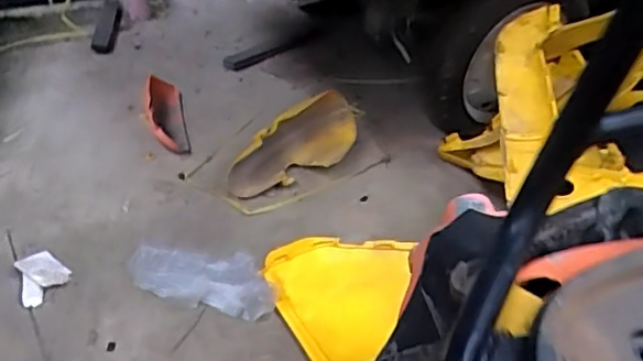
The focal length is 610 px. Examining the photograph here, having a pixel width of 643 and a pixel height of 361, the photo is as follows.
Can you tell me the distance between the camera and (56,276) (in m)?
1.07

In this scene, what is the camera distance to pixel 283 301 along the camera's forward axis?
3.386 feet

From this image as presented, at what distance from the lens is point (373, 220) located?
121.8 centimetres

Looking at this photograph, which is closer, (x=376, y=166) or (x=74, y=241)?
(x=74, y=241)

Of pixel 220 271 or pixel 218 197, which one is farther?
pixel 218 197

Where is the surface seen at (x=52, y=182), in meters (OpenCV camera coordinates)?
(-0.573, 0.004, 1.306)

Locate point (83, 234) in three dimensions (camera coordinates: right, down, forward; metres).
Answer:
(-0.462, 0.106, 1.188)

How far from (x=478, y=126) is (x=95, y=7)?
114.2 cm

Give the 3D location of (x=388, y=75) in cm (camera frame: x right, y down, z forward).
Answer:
(17.3, -27.2, 159.0)

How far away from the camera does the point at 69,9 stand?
5.825 ft

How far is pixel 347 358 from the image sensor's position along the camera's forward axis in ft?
3.12

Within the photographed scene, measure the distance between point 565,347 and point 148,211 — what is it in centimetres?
103.8

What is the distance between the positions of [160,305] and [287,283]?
22.7cm

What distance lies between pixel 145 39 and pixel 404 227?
3.085ft

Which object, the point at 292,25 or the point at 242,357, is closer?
the point at 242,357

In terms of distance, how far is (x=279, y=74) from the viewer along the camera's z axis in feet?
5.49

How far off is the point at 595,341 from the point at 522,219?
0.08 m

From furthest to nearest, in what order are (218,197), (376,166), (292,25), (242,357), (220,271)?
1. (292,25)
2. (376,166)
3. (218,197)
4. (220,271)
5. (242,357)

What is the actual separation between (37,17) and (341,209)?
113.9 centimetres

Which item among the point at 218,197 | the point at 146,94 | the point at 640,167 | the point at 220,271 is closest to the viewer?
the point at 640,167

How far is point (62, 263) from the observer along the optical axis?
1.13 meters

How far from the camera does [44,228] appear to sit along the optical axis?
47.36 inches

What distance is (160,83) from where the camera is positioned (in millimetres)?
1510
